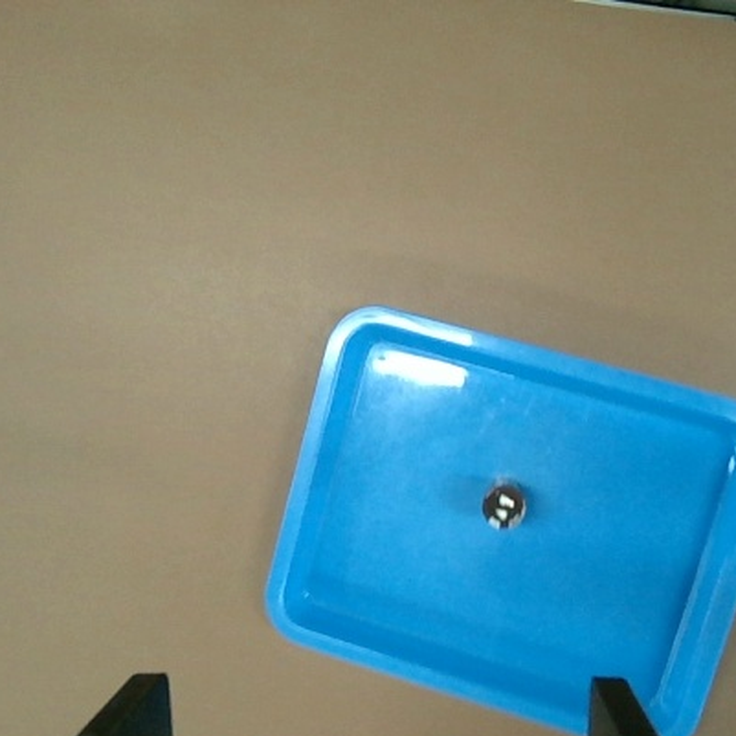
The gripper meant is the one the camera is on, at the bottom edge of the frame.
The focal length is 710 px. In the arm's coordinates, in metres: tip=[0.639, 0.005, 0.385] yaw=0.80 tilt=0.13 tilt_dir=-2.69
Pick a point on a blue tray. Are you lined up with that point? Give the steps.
Blue tray: at (645, 476)
Where the gripper would land: (475, 507)
Error right in the picture ≈ 0.127 m
Error up in the picture ≈ 0.023 m
Picture right, in the arm's axes = (cos(yaw), sin(yaw)) = (cos(0.80), sin(0.80)) = (0.697, 0.717)
Picture up, in the arm's axes = (-sin(yaw), cos(yaw)) = (-0.717, 0.697)
Move = error right * picture right + error up * picture up = 0.127 * (0.697, 0.717) + 0.023 * (-0.717, 0.697) = (0.072, 0.107) m
Goal = tip + move = (0.639, 0.005) + (0.072, 0.107) = (0.711, 0.112) m
Length of the move = sqrt(0.072^2 + 0.107^2) = 0.129 m
Lined up (within 0.02 m)? 0.129 >= 0.02, so no
